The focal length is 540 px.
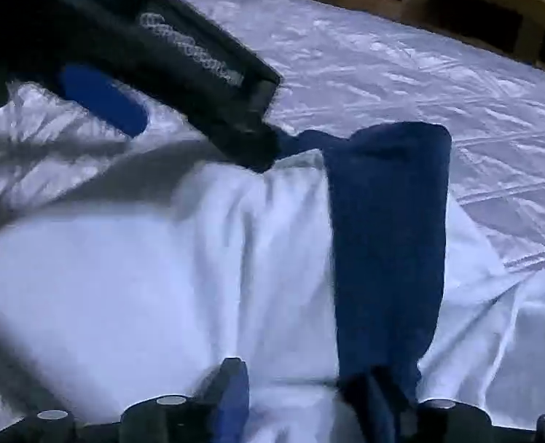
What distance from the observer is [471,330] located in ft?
0.548

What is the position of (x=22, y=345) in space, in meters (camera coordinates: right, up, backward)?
(-0.072, -0.034, -0.143)

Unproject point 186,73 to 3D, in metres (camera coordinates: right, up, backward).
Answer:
(-0.024, 0.041, -0.147)

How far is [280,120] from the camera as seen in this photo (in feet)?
1.086

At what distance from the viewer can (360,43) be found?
442 mm

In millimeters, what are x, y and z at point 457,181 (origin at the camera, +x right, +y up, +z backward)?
(106, 24, -304)

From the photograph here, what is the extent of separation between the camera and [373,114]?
352mm

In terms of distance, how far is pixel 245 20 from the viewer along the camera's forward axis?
0.454m

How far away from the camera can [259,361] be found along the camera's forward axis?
0.153m

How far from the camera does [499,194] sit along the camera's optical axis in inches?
11.87

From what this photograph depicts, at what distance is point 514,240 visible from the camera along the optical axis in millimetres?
269

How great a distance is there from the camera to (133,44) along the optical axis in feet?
0.441
